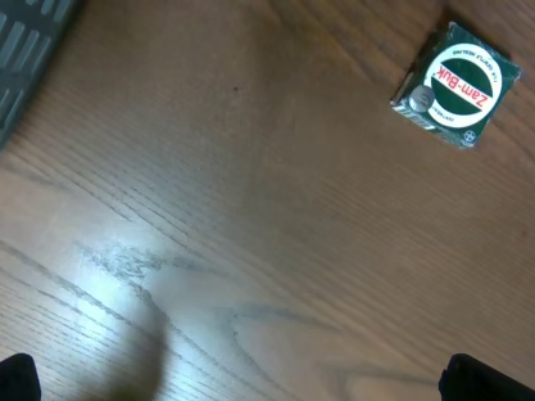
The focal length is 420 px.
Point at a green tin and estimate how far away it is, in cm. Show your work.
Pixel: (459, 79)
Endpoints: (417, 61), (494, 111)
Apparent size = sqrt((494 - 417)**2 + (111 - 61)**2) = 92 px
Real size ~ 6.5 cm
Distance from the camera = focal length * real size / apparent size = 420 * 6.5 / 92 = 29.7 cm
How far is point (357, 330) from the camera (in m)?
0.353
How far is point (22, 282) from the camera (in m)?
0.334
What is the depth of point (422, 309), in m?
0.350
